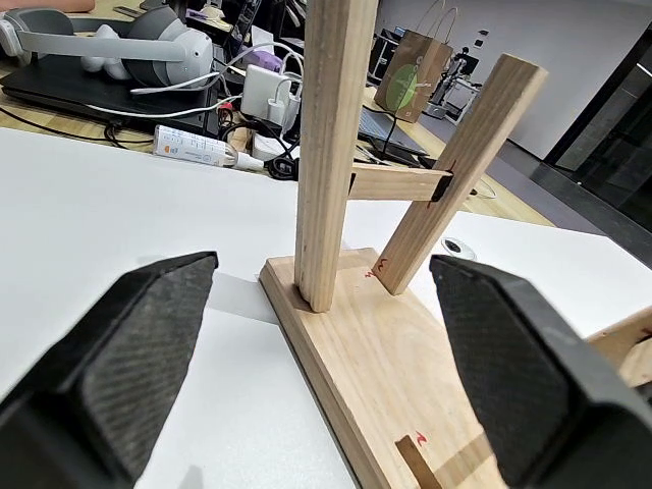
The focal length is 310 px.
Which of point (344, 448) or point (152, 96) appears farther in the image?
point (152, 96)

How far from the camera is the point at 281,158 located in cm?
47.2

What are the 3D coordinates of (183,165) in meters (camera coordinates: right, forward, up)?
(-0.180, 0.398, 0.111)

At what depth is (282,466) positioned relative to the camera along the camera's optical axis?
183 mm

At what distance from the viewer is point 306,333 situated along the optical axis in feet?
0.758

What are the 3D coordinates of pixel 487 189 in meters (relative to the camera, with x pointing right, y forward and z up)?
(0.427, 0.808, 0.163)

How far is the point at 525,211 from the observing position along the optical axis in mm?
782

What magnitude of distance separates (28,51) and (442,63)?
1.145 metres

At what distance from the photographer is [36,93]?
1.260ft

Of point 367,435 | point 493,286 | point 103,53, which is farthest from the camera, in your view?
point 103,53

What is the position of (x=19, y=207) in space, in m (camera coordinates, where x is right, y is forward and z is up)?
(-0.257, 0.259, 0.038)

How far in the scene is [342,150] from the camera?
0.166 meters

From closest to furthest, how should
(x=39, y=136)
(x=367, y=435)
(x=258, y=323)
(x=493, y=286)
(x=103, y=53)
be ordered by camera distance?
(x=493, y=286), (x=367, y=435), (x=258, y=323), (x=39, y=136), (x=103, y=53)

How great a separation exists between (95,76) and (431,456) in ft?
2.057

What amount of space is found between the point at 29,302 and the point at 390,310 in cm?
26.8

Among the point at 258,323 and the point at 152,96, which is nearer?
the point at 258,323

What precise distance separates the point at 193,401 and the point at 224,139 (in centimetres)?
41.5

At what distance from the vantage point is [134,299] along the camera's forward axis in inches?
2.43

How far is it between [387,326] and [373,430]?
0.299ft

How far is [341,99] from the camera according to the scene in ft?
0.489

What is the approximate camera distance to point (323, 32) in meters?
0.138

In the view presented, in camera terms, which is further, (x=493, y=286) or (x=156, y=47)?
(x=156, y=47)

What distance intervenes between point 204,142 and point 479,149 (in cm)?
34.0
